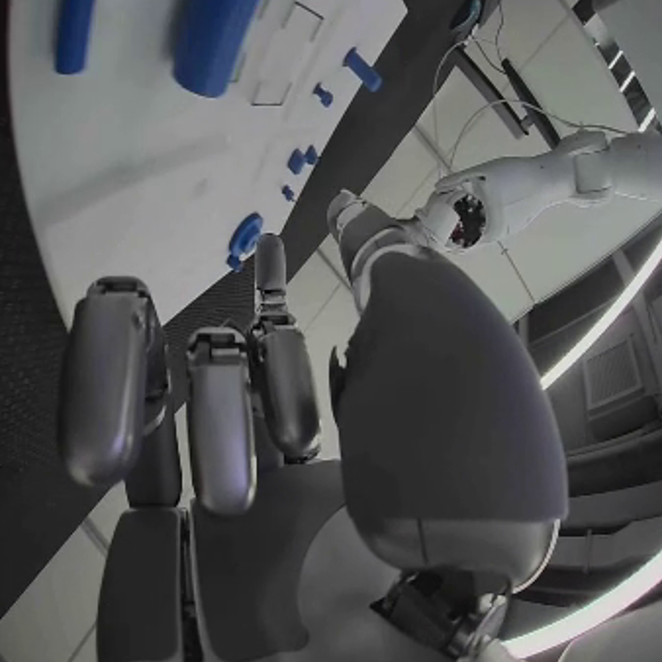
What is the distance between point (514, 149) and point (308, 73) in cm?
142.9

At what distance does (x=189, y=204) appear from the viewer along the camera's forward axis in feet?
0.655

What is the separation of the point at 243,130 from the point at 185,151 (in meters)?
0.060

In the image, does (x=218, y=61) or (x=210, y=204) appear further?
(x=210, y=204)

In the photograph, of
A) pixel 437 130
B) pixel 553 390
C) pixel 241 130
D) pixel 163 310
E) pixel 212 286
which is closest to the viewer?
pixel 241 130

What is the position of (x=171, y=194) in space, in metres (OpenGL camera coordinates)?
(-0.125, 0.083, -0.171)

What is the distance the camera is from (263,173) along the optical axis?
27.7 centimetres

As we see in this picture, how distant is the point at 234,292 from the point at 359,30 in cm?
45.9

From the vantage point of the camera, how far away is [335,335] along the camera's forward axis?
1596mm

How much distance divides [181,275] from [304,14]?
0.247 metres

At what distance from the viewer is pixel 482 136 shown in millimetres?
1117

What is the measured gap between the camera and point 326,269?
5.274 ft

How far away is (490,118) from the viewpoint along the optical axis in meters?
1.050

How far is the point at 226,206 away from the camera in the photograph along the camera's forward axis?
259 mm

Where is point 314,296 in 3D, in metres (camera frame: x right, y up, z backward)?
(-0.099, 0.166, -1.580)

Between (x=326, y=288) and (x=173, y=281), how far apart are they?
1356 mm

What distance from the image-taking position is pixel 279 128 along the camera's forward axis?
231 millimetres

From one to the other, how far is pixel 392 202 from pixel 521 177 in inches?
51.48

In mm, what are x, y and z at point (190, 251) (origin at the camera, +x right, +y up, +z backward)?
(-153, 68, -258)

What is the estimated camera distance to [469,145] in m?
1.181

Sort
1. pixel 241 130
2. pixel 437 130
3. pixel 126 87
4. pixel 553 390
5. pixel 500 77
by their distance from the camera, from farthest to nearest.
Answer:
pixel 553 390, pixel 437 130, pixel 500 77, pixel 241 130, pixel 126 87

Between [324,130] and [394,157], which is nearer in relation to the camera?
[324,130]

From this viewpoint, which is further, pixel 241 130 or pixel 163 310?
pixel 163 310
